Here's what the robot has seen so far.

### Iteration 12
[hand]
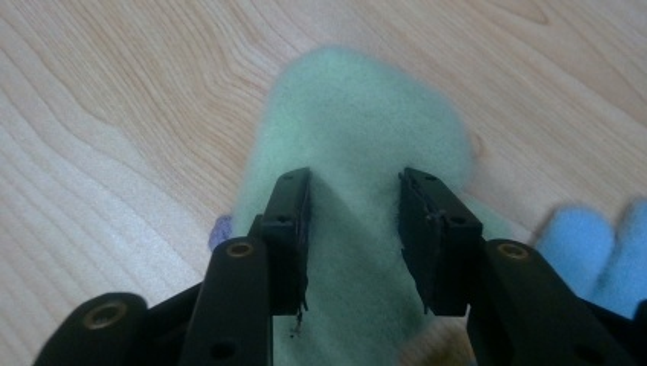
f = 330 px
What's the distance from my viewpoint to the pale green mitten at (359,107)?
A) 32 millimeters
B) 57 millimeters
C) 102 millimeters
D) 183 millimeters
C)
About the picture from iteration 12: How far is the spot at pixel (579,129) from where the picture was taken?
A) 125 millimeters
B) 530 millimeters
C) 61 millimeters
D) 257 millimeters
A)

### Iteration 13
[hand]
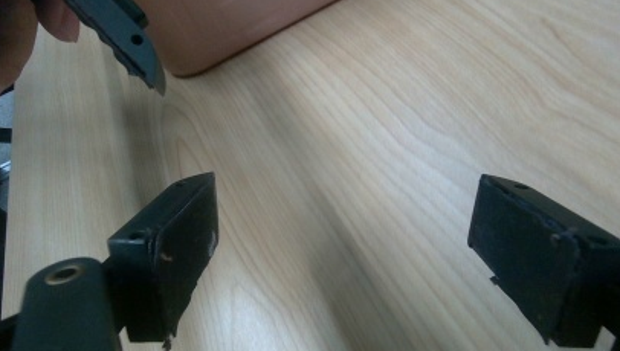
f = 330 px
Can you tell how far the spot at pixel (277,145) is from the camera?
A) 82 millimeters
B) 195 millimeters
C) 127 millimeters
B)
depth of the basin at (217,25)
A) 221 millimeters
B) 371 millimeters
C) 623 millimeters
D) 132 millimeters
A)
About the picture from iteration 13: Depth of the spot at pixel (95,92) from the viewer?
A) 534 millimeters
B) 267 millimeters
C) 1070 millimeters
B)
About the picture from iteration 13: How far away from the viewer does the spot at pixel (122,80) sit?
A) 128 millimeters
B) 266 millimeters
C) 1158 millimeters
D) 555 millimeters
B)
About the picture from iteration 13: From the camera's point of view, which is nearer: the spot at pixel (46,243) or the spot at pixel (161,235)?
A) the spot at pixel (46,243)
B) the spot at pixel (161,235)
B)
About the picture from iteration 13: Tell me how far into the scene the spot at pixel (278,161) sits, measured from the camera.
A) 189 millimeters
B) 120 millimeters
A)
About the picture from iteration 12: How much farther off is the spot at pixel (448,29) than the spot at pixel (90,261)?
20 millimeters
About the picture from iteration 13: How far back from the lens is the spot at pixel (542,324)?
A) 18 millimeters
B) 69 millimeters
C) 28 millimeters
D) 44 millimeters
B)
